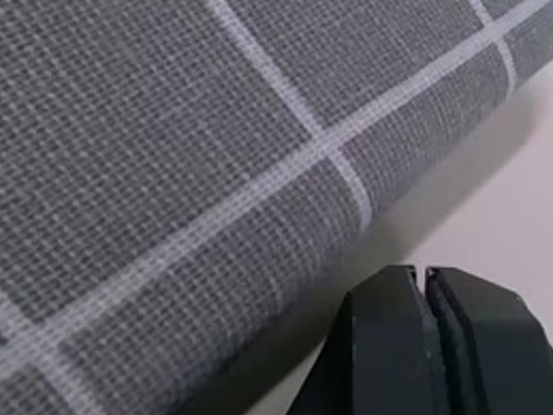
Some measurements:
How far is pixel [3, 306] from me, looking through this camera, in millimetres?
68mm

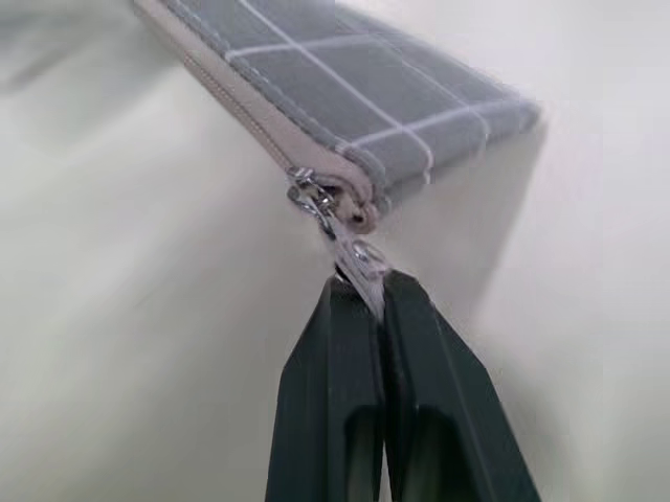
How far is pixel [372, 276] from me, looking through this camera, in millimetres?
79mm

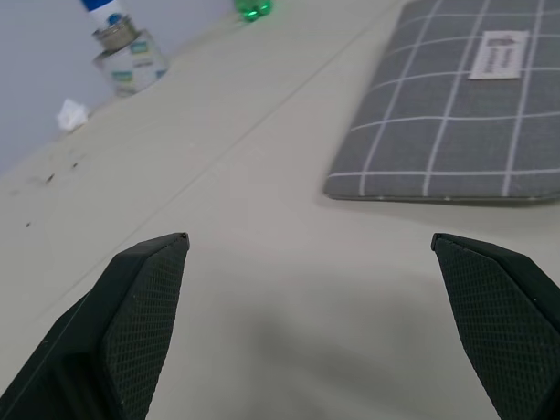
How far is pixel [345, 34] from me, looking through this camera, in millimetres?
381mm

